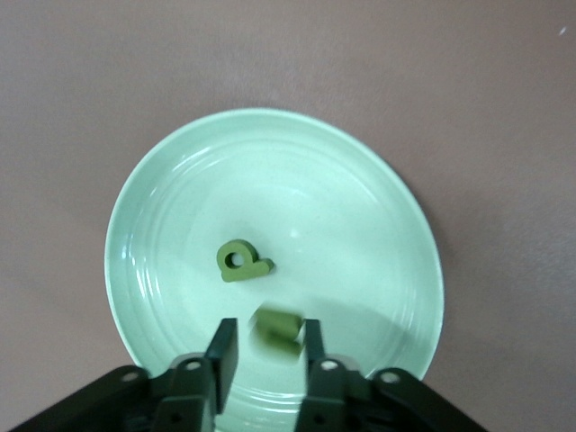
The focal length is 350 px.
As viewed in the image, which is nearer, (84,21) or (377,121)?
(377,121)

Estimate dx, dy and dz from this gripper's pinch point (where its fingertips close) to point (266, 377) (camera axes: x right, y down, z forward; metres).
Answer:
(-0.005, 0.040, 0.060)

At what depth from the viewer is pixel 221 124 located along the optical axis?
192mm

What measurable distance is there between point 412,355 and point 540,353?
0.229 ft

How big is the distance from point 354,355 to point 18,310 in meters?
0.266

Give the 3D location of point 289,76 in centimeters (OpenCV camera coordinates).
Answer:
(-0.1, -8.2, 19.9)

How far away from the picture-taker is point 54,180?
25.1 centimetres

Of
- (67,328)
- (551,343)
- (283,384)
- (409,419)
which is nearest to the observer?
(409,419)

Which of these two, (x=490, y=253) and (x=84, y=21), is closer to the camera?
(x=490, y=253)

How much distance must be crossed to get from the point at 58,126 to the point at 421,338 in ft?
0.890

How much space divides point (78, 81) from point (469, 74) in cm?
24.2

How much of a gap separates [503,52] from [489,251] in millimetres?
101

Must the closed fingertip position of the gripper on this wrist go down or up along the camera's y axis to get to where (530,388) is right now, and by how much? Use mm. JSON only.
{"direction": "down", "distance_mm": 31}

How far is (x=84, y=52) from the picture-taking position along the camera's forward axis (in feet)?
0.751

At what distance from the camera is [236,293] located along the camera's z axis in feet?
0.730

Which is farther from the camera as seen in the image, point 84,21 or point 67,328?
point 67,328

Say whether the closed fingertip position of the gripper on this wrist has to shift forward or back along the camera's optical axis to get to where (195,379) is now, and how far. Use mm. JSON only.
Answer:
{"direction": "back", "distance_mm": 55}

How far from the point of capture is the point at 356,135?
0.637ft

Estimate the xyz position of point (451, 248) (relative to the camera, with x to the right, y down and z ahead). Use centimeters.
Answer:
(8.8, 1.6, 19.0)

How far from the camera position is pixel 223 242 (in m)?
0.219

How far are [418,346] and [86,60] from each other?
0.886 ft

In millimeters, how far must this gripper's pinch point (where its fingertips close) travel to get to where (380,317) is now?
72

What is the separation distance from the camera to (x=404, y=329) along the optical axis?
0.628 feet

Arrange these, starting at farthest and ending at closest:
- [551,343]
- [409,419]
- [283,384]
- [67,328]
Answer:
[67,328]
[283,384]
[551,343]
[409,419]

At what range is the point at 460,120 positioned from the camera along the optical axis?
0.180m

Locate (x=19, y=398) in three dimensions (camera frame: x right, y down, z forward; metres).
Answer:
(-0.228, 0.150, 0.292)

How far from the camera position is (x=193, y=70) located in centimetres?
21.2
